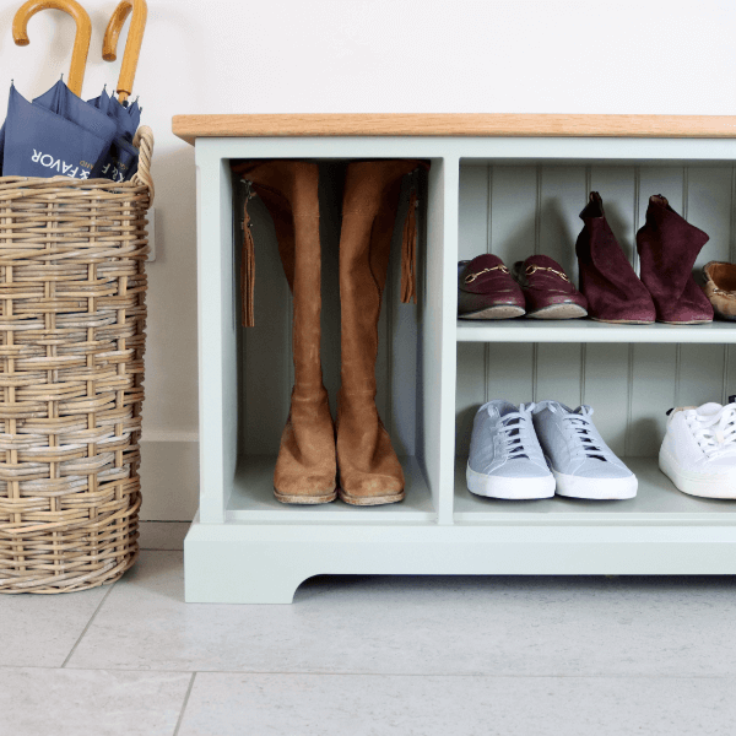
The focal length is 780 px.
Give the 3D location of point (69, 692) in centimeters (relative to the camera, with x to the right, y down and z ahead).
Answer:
(-32, 35, 83)

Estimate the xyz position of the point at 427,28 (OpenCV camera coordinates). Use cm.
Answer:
(10, -58, 134)

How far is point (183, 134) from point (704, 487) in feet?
2.91

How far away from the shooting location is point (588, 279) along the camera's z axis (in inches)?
49.1

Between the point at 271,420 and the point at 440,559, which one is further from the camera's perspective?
the point at 271,420

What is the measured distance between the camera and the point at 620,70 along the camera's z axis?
4.43 feet

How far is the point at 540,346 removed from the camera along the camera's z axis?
1.41 meters

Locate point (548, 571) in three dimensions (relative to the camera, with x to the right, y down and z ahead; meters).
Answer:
(0.25, 0.28, 1.06)

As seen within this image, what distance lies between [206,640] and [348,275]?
20.9 inches

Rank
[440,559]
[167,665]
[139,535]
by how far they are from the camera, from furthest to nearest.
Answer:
[139,535] > [440,559] > [167,665]

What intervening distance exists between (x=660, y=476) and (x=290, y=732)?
789mm

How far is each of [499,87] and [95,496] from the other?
0.93 meters

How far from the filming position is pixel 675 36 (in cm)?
135

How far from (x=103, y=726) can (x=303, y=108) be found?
100cm

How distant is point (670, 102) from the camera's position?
1354mm

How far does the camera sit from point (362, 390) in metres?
1.19

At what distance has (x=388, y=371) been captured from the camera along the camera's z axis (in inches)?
54.6

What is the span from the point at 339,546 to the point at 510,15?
940mm

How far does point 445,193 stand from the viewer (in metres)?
1.02

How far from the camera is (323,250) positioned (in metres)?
1.34

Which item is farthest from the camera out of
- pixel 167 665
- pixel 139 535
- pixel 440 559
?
pixel 139 535

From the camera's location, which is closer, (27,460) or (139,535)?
(27,460)

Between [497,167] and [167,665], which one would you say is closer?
[167,665]
